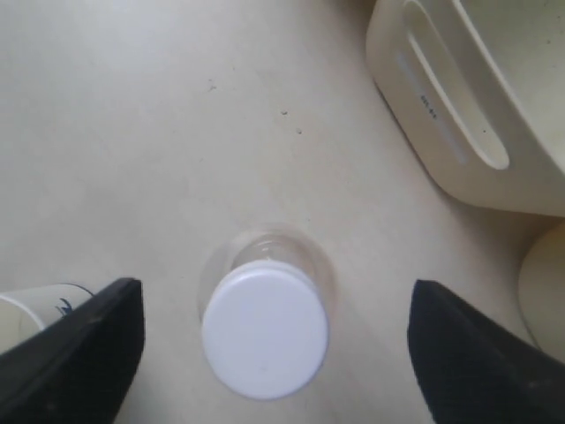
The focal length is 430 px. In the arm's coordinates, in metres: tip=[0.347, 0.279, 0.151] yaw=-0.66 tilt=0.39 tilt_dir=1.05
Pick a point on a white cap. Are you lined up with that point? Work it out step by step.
White cap: pixel (264, 329)
Where the gripper would land: (280, 301)
Offset right in the image ≈ -0.005 m
Offset up in the image ≈ -0.008 m
Image right, in the arm's axes = (cos(yaw), sin(yaw)) = (cos(-0.66), sin(-0.66)) = (0.790, -0.613)
Image up, in the arm's axes = (-sin(yaw), cos(yaw)) = (0.613, 0.790)
Move = offset right * image right + offset up * image up = -0.005 * (0.790, -0.613) + (-0.008) * (0.613, 0.790) = (-0.009, -0.003) m
Goal = tip + move = (0.347, 0.279) + (-0.009, -0.003) = (0.338, 0.276) m
Length of the move = sqrt((-0.009)^2 + (-0.003)^2) = 0.009 m
Lined up (within 0.02 m)? 0.009 < 0.02, so yes
